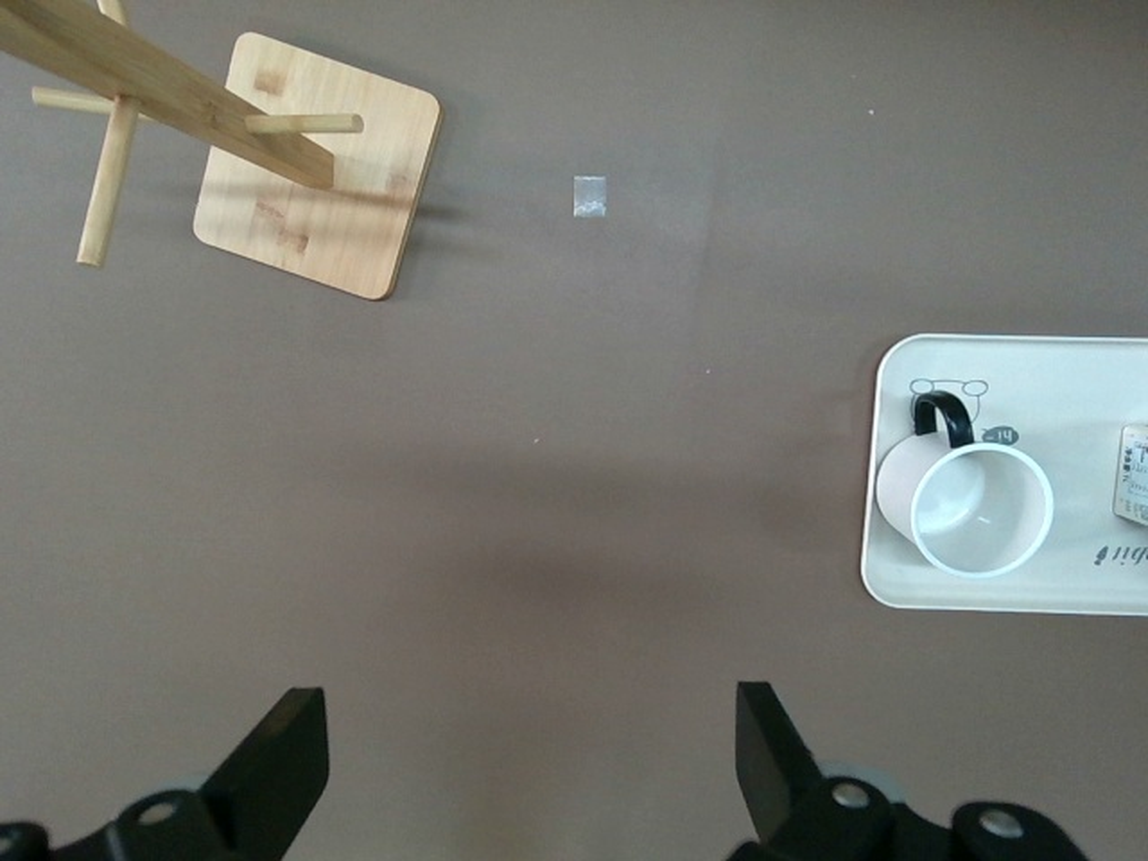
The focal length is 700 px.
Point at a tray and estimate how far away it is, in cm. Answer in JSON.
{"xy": [1053, 399], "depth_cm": 53.3}
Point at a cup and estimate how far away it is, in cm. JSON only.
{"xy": [971, 501], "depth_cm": 54.8}
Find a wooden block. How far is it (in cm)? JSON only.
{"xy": [341, 237], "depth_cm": 53.3}
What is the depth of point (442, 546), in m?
0.575
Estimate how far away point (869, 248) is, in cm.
52.3
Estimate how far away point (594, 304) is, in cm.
53.9
